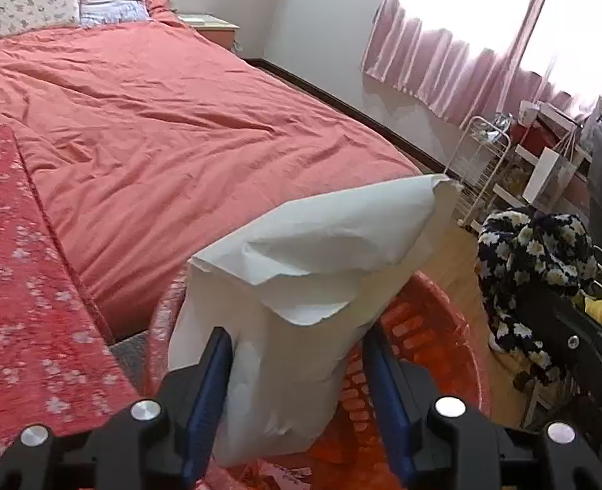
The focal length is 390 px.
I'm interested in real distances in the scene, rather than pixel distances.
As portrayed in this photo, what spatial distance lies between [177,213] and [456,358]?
1.820 feet

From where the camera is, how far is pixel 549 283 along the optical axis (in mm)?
142

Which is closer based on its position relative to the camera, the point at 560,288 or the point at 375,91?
the point at 560,288

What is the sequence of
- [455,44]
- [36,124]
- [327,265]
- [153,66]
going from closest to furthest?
[327,265] < [36,124] < [153,66] < [455,44]

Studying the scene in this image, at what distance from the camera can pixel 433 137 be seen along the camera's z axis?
2.378m

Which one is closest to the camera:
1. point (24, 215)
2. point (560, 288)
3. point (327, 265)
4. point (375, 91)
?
point (327, 265)

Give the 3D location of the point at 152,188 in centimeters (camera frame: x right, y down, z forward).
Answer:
(-30.0, -11.4, 73.3)

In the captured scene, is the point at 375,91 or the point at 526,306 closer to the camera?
the point at 526,306

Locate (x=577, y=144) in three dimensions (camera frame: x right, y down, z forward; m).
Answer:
(1.336, -0.488, 1.463)

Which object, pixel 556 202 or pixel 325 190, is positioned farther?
pixel 556 202

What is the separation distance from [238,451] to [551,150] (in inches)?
74.61

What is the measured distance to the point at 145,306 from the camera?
58.5 cm

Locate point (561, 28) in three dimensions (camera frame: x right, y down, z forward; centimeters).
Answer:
(144.3, -120.2, 151.6)

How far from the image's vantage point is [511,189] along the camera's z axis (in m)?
1.808

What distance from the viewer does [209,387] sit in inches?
3.55

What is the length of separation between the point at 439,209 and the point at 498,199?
6.853 ft

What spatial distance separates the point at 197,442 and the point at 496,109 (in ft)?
7.770

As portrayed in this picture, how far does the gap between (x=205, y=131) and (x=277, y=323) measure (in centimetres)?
97.0

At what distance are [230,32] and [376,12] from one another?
0.999 m

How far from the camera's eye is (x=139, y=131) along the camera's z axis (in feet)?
2.971

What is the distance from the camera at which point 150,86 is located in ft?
3.766

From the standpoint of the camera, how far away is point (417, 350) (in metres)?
0.369

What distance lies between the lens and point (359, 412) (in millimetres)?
452
